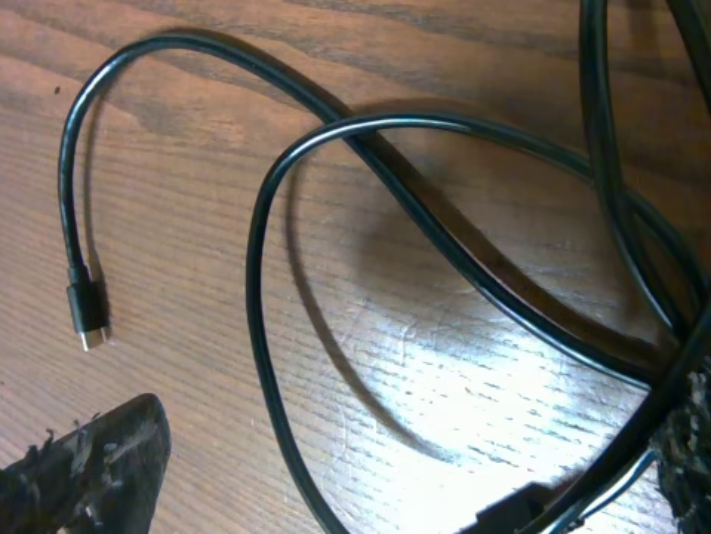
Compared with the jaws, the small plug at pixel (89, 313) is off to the left.
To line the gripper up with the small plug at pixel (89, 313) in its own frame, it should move 0.115 m to the left and 0.020 m down.
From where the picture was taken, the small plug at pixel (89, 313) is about 0.179 m away.
